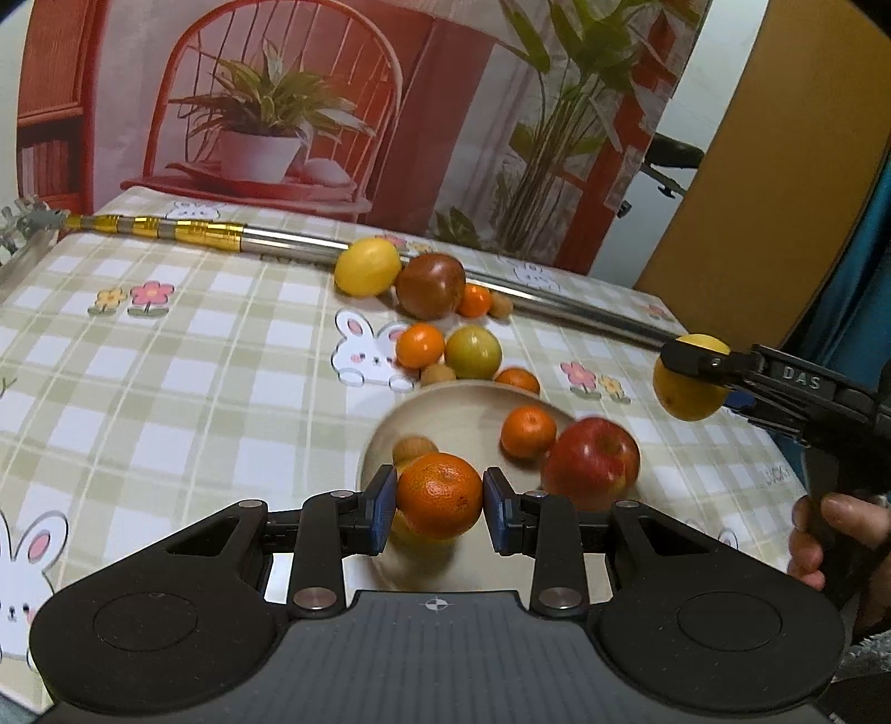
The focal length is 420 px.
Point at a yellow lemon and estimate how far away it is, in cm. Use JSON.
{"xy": [367, 266], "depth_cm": 34.7}
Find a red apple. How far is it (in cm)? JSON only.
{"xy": [592, 455], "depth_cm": 22.3}
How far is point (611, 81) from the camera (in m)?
0.574
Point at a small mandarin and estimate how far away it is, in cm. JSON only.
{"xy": [528, 431], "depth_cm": 26.5}
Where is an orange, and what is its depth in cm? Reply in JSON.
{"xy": [440, 495], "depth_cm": 13.2}
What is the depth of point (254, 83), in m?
0.480
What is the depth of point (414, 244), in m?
0.517
